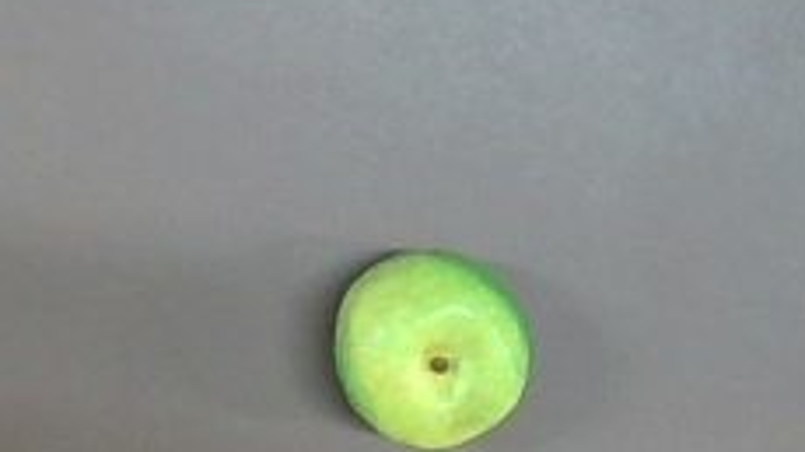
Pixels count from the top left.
Guess how far the small round bright-green apple is from the lens. Give it in cm.
About 54.0 cm
Any idea how wide the small round bright-green apple is? Give it in cm.
About 7.6 cm
